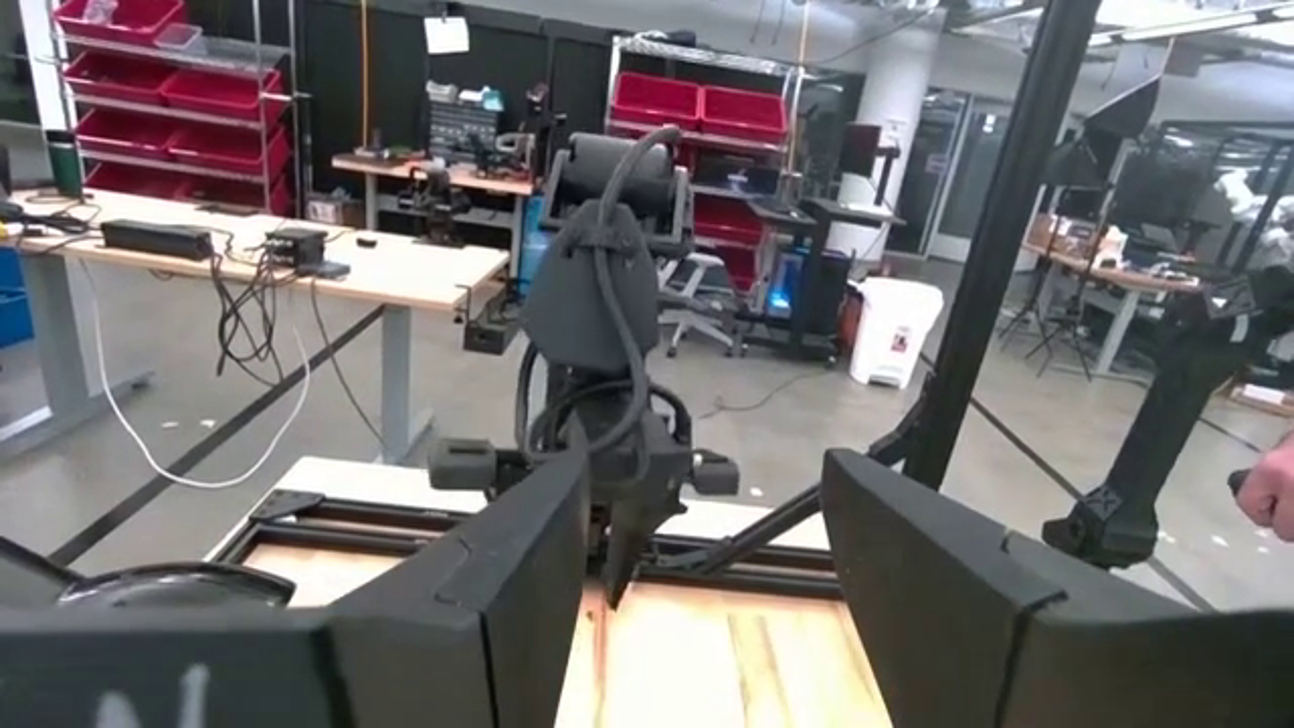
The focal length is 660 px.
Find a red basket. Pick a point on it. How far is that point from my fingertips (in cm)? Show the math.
Where the fingertips would meet: at (713, 484), depth ≈ 11.0 cm
Red basket: at (743, 114), depth ≈ 450.8 cm
Forward = object depth - fingertip depth = 450.8 - 11.0 = 439.8 cm
Right of the fingertips ≈ 61.6 cm
Down from the fingertips ≈ -178.4 cm
Distance = √(forward² + right² + down²) = √(439.8² + 61.6² + (-178.4)²) = 478.6 cm
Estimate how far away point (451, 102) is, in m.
4.374
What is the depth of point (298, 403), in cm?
274.1
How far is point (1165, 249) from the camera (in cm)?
481.1
